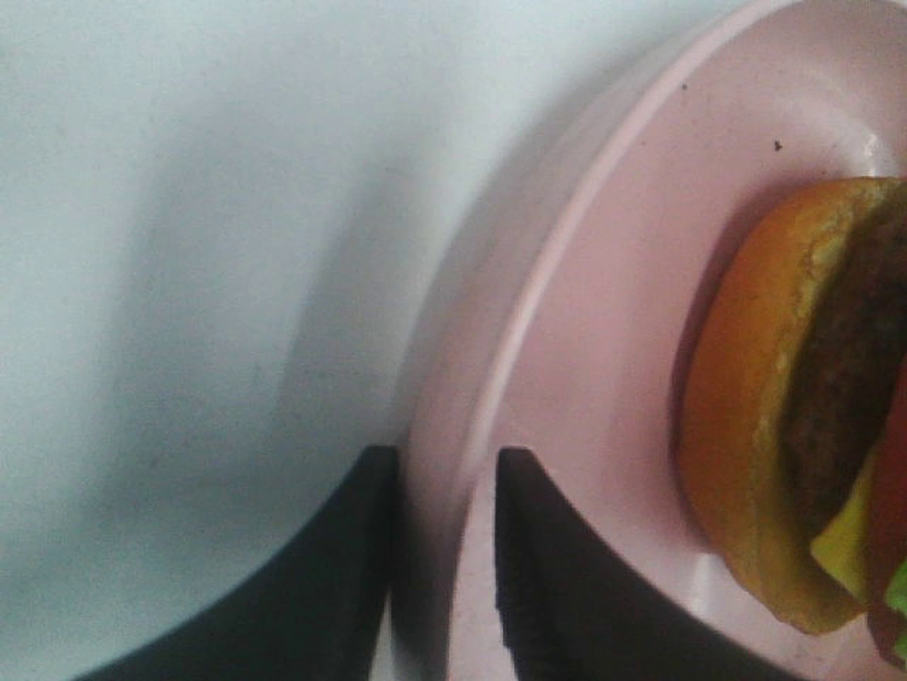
Approach-axis distance from fingertips to the burger @ (771, 412), please.
-> 1.2cm
Q: how far are the fingertips from the round pink plate @ (610, 284)?
a: 5.0cm
b: 9.4cm
-> a
how far sideways is the burger @ (771, 412) from the tool tip
a: 5.8cm to the right
b: 5.8cm to the left
-> a
